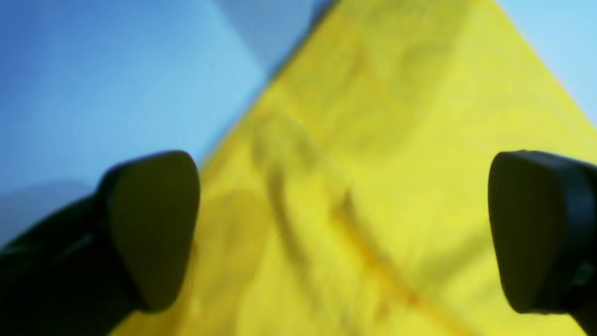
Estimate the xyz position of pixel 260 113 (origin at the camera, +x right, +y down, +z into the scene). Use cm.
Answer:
(-2.0, -3.0, 22.1)

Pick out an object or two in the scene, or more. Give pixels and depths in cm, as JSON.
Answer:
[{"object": "t-shirt", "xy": [386, 118], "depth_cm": 25.5}]

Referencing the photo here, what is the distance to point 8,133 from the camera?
17.8cm

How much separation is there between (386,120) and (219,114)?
109 millimetres

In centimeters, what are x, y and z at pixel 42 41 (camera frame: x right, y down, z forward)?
(-11.5, -5.7, 19.4)

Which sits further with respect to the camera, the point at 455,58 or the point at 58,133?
the point at 455,58

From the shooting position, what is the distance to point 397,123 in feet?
0.843

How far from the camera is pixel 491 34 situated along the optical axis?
318 millimetres

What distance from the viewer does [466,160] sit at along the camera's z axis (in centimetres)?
26.7

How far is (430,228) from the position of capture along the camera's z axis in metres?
0.237

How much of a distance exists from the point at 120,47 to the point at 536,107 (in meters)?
0.317

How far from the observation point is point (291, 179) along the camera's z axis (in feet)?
0.698

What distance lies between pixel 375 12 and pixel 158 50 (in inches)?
5.96

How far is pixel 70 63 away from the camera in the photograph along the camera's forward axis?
0.196 m

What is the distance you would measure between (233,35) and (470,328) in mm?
233

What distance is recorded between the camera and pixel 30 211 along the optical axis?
0.172 meters
